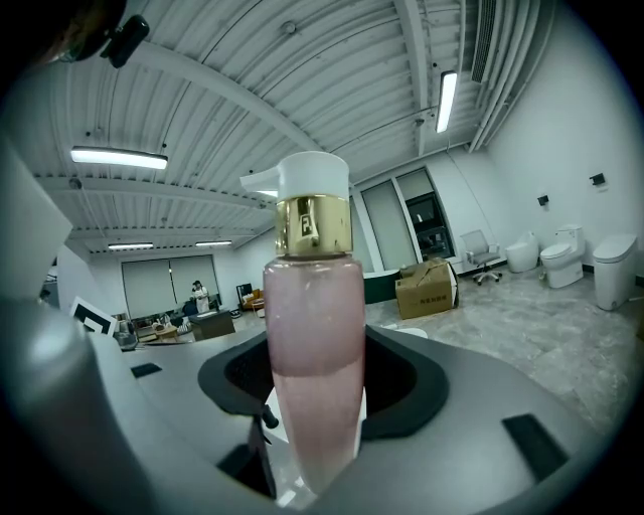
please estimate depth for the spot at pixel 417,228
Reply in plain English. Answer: The depth is 10.2 feet.
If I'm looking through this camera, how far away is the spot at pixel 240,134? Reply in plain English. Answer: The spot at pixel 240,134 sits about 4.9 feet away.
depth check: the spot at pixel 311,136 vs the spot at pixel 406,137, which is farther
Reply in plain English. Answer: The spot at pixel 406,137 lies farther out.
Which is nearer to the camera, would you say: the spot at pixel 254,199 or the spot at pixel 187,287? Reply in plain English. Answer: The spot at pixel 254,199 is closer to the camera.
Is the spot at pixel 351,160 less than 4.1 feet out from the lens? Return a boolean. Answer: False
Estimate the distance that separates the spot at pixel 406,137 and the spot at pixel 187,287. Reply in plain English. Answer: That's roughly 24.5 feet.
